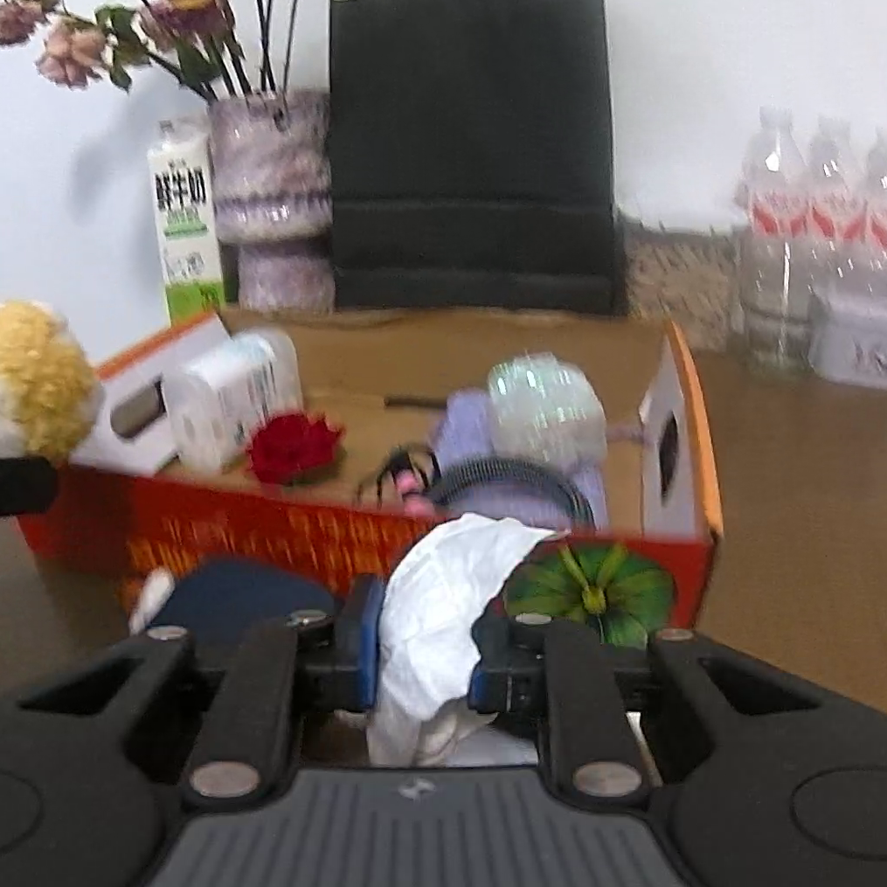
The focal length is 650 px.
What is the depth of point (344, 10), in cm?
49.1
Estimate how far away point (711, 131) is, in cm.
53.0
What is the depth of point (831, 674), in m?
0.211
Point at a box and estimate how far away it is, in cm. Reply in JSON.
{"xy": [128, 512], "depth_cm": 25.6}
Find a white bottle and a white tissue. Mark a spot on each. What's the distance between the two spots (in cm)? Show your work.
White bottle: at (245, 382), depth ≈ 38.0 cm
White tissue: at (440, 591), depth ≈ 12.0 cm
Difference in the image plane ≈ 12.5 cm
Depth difference = 38.0 − 12.0 = 26.0 cm
Distance = √(difference in the image plane² + depth difference²) = √(12.5² + 26.0²) = 28.8 cm
